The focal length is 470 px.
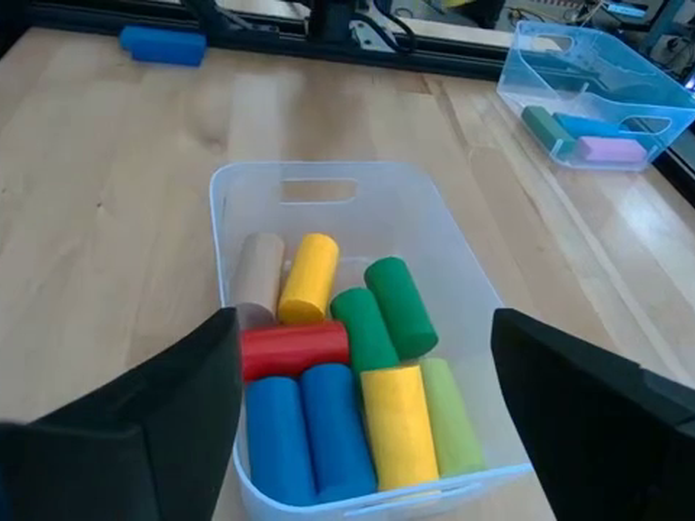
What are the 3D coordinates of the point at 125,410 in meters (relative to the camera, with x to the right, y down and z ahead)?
(-0.030, 0.020, 0.062)

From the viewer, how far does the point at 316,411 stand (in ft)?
0.768

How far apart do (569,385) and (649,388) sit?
0.038ft

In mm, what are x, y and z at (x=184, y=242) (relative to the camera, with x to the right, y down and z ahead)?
(-118, -13, 334)

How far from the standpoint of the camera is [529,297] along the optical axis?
1.194ft

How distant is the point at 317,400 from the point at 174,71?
1.372 feet

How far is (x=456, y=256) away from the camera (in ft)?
0.919

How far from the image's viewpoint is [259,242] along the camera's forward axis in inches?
11.93

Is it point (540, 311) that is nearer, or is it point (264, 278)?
point (264, 278)

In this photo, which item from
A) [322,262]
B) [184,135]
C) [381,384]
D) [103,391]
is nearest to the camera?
[103,391]

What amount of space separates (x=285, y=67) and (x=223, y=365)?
0.534 metres

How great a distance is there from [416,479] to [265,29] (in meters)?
0.537

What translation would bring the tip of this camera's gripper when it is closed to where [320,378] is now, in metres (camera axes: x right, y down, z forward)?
(-0.020, 0.043, 0.135)

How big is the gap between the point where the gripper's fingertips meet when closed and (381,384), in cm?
12.6

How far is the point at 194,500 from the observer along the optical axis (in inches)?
3.00

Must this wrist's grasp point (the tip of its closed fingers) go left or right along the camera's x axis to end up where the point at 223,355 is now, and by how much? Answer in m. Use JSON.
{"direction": "left", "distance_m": 0.029}

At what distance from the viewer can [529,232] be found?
42.1 cm

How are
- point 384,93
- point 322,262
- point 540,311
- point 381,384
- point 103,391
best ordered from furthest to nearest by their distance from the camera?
point 384,93 → point 540,311 → point 322,262 → point 381,384 → point 103,391

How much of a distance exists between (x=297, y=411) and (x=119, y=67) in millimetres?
436

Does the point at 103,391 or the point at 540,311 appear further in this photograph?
the point at 540,311

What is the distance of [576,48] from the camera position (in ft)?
2.064

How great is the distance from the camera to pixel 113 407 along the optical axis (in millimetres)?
63

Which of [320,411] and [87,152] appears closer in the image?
[320,411]

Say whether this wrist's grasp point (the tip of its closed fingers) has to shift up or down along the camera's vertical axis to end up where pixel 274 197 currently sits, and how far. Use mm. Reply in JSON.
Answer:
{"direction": "up", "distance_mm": 59}

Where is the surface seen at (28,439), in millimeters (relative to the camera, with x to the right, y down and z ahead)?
(-29, 16, 41)

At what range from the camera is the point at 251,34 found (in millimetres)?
554

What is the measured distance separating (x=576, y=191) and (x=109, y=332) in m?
0.442
